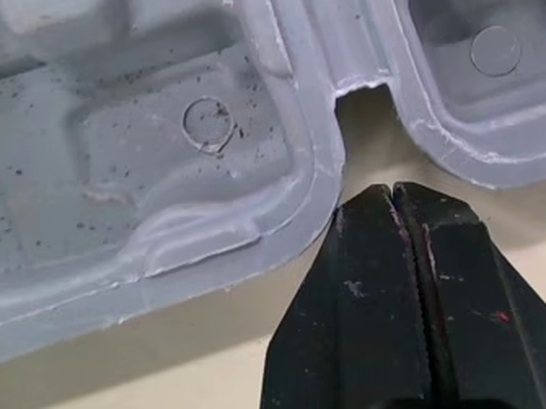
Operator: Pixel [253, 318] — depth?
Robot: 10.4 cm.
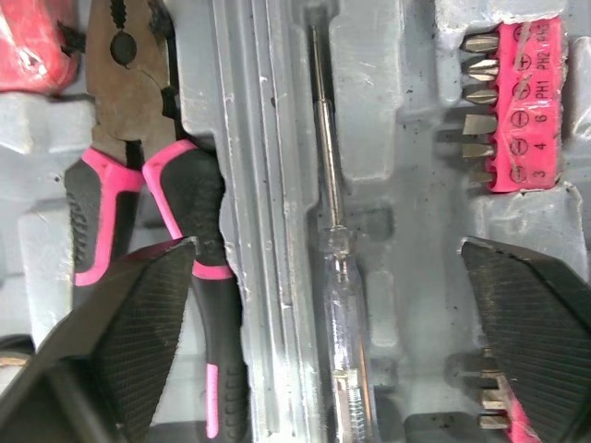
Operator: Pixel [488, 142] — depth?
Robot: 10.7 cm.
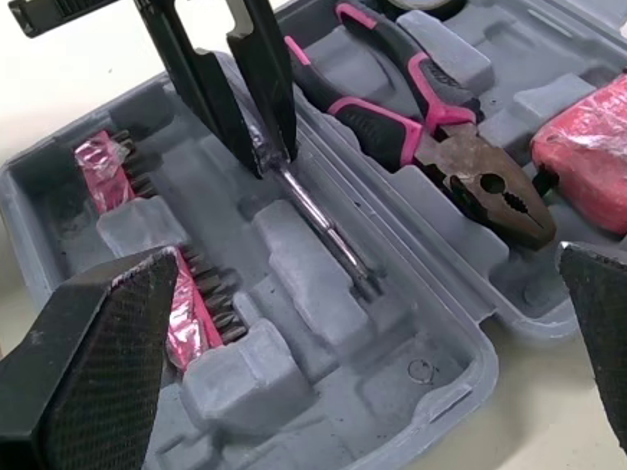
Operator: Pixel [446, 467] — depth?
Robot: 16.5 cm.
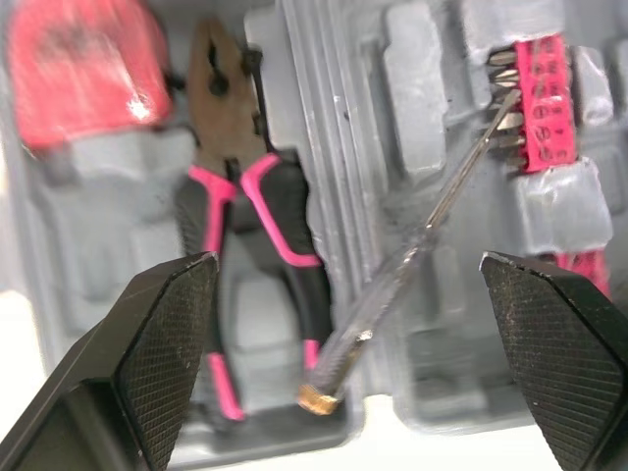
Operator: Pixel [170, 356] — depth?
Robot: 7.1 cm.
